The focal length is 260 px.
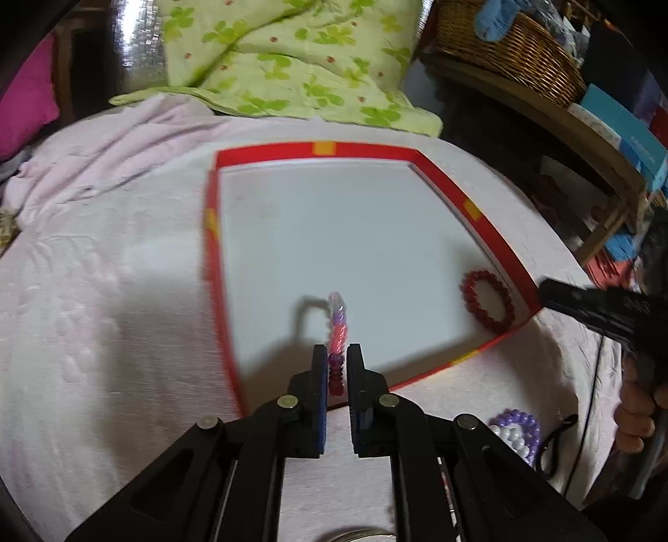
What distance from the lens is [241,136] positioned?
346mm

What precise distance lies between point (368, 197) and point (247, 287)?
16.1cm

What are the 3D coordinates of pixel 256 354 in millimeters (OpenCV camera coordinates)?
(-46, 41, 144)

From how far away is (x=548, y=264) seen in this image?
0.972 feet

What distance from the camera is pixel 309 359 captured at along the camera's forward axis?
0.489 feet

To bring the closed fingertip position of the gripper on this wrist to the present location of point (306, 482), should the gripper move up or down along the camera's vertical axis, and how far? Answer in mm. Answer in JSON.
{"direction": "down", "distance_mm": 73}

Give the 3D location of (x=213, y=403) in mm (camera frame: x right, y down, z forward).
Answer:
(-71, 69, 127)

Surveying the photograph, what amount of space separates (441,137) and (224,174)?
1.00 metres

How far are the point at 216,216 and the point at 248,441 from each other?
178 mm

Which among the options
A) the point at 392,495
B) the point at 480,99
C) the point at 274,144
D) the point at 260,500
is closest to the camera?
the point at 260,500

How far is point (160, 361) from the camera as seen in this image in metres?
0.13

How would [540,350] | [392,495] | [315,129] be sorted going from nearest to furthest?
1. [392,495]
2. [540,350]
3. [315,129]

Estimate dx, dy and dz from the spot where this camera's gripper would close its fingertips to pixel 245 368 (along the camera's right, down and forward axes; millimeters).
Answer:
(-51, 13, 7)

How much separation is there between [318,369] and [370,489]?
0.09m

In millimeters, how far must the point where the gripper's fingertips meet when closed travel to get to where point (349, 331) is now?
35

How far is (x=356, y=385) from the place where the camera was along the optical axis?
0.293ft

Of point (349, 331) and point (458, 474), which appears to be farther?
point (349, 331)

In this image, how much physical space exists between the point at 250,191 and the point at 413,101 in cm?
91.1

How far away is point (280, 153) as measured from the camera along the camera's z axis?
26.4cm

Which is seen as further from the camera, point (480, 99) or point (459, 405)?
point (480, 99)

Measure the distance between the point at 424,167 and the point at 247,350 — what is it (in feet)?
1.04

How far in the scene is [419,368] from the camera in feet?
0.52

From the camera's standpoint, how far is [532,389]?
161mm

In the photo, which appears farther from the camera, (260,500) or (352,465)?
(352,465)

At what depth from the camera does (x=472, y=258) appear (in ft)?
0.77

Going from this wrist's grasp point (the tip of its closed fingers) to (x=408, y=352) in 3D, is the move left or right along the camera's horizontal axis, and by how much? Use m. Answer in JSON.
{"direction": "right", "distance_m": 0.050}

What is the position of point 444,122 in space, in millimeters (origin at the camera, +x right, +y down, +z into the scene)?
(462, -682, 836)
